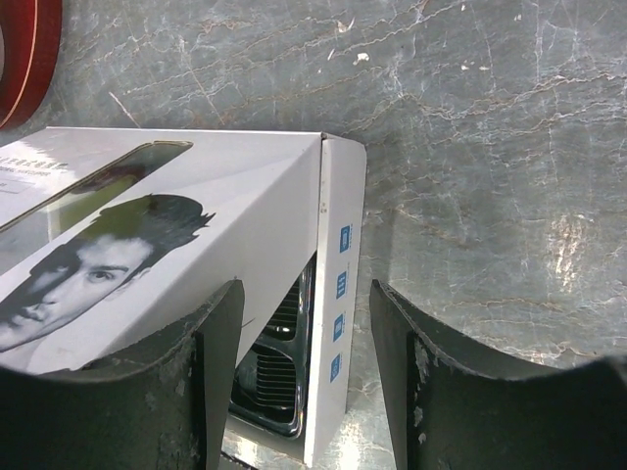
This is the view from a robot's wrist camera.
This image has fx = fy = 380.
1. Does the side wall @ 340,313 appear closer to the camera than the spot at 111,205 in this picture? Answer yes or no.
no
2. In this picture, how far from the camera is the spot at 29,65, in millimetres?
Maybe 372 mm.
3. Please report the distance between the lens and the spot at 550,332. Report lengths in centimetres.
22.3 cm.
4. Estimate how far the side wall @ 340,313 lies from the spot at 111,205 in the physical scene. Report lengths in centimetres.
Close to 15.2 cm.
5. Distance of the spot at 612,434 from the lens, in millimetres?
About 35 mm.
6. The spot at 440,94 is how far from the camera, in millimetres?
Its depth is about 231 mm.
